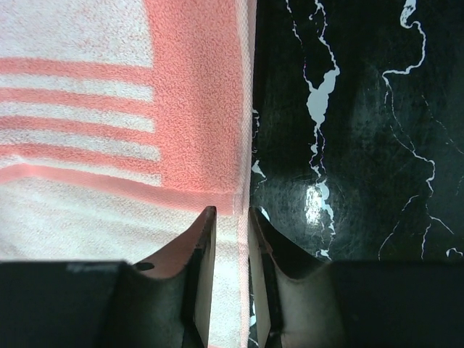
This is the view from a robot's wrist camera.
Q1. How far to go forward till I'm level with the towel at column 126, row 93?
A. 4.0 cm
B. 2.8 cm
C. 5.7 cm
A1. C

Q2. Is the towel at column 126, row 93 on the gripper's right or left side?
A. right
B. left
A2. B

